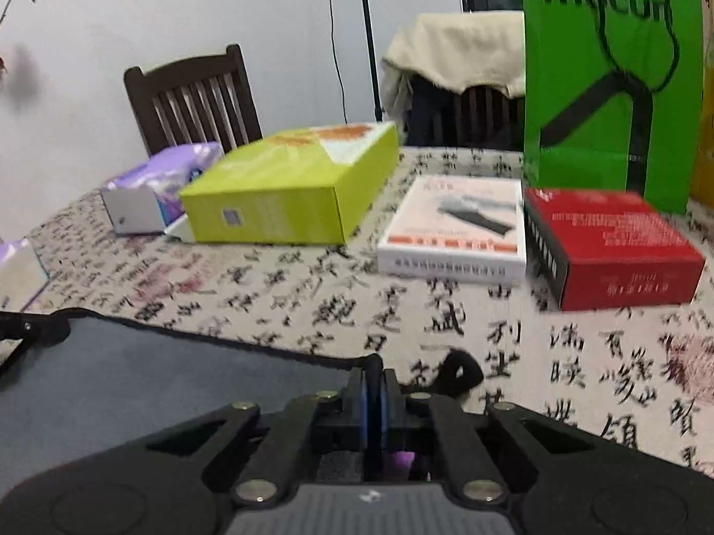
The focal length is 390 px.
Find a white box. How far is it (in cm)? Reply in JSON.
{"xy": [454, 227], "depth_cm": 25.7}
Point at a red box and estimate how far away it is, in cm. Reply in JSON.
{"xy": [607, 251], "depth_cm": 19.4}
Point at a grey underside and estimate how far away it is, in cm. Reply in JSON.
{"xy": [115, 384], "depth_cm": 18.3}
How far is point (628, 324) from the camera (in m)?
0.190
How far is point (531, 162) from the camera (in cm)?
34.9
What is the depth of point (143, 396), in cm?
17.4
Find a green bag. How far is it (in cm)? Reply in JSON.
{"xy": [613, 69], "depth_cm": 24.4}
